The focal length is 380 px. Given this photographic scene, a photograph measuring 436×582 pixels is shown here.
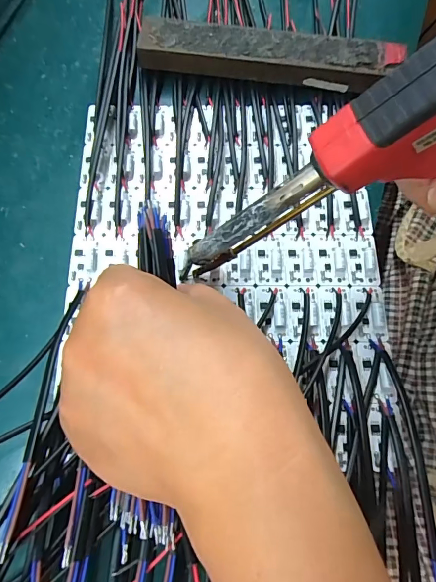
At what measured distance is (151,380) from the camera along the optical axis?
130mm

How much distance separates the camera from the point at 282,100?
0.28m

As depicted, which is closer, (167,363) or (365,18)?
(167,363)

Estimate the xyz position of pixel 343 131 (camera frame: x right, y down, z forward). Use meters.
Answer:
(0.051, -0.065, 0.154)

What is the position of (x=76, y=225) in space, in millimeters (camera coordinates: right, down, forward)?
(-95, -44, 249)

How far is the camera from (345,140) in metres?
0.15

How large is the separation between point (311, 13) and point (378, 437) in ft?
1.05

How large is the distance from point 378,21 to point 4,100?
0.30 metres

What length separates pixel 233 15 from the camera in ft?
1.00

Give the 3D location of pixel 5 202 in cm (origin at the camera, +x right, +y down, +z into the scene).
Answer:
(-14.5, -6.0, 25.2)

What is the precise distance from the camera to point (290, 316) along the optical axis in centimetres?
23.6

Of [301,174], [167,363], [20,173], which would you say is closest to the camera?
[167,363]

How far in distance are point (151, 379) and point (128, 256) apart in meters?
0.13

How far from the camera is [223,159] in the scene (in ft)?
0.86

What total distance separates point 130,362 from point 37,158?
0.662 feet

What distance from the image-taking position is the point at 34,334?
0.749ft

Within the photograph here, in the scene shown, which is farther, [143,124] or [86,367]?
[143,124]

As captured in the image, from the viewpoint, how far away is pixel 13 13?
0.30 meters

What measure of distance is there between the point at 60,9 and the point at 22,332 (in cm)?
27.0

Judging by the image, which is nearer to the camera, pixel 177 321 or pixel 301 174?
pixel 177 321

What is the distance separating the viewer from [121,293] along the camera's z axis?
0.448ft

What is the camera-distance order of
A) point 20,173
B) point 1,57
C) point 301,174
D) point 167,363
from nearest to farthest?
point 167,363
point 301,174
point 20,173
point 1,57

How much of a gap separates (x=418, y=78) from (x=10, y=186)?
247mm
